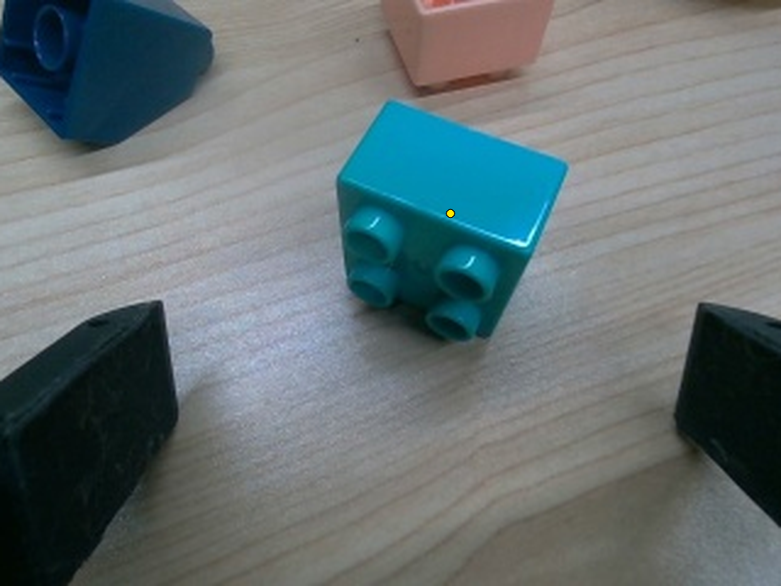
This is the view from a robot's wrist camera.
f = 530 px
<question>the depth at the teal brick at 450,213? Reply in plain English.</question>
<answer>Close to 7.9 centimetres.</answer>
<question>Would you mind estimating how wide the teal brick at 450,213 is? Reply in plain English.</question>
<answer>3.1 centimetres, roughly.</answer>
